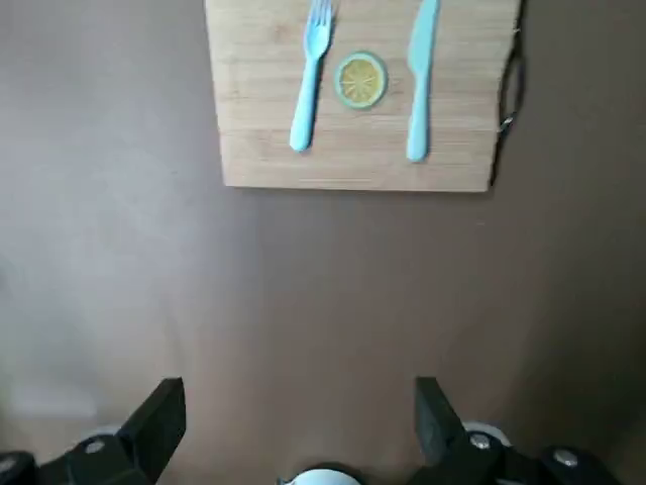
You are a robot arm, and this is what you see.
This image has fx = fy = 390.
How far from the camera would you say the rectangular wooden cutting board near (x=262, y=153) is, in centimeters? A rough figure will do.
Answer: 49
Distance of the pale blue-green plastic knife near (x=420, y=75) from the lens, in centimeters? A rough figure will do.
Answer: 44
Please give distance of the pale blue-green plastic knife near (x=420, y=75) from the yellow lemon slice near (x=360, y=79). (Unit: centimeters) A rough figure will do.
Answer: 7
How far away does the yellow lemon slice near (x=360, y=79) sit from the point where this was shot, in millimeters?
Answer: 444
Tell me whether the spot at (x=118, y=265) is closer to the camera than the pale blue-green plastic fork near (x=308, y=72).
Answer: No.
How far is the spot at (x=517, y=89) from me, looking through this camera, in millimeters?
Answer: 443
